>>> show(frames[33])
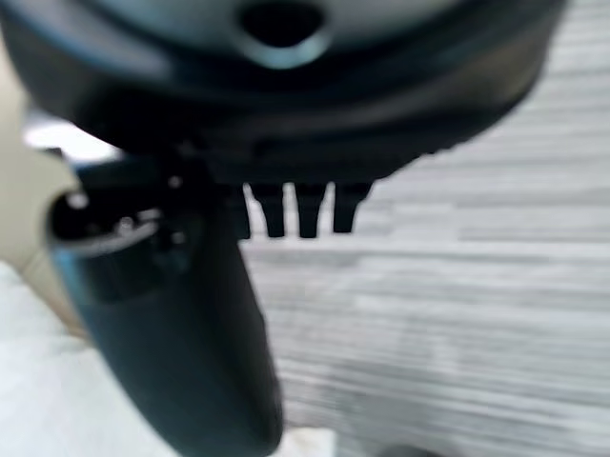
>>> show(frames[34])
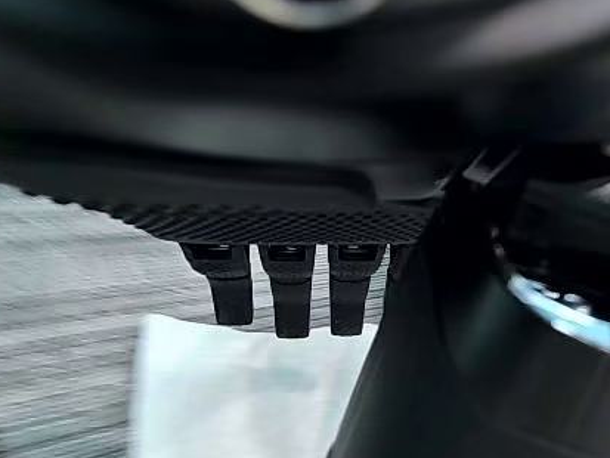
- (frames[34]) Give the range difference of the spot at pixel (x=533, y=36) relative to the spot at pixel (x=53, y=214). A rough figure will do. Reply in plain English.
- Depth difference is -50cm.
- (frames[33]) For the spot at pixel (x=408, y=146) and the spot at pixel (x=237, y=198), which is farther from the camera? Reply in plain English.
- The spot at pixel (x=237, y=198) is more distant.
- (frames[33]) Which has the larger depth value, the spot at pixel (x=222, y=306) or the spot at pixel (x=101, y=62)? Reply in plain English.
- My answer is the spot at pixel (x=222, y=306).
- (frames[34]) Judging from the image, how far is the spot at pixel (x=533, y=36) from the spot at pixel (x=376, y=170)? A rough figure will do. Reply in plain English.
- Approximately 2cm.
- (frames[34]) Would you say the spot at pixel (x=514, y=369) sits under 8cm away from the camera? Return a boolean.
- true
